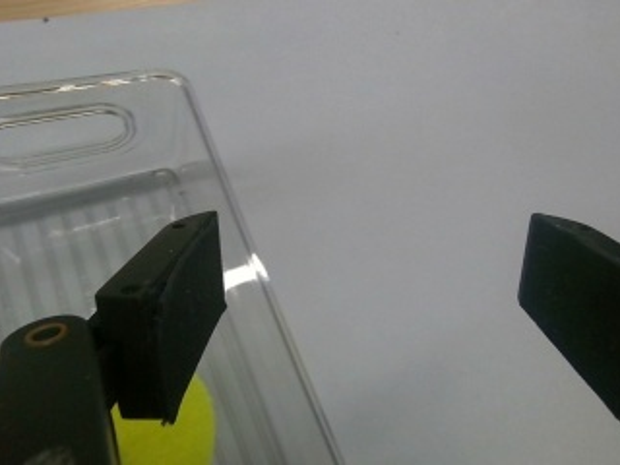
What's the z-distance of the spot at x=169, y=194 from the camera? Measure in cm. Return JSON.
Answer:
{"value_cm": 23.1}
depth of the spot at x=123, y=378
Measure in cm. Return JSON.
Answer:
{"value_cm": 7.0}
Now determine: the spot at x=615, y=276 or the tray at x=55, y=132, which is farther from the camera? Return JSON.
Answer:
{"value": "tray at x=55, y=132"}
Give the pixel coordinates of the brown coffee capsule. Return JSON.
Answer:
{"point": null}
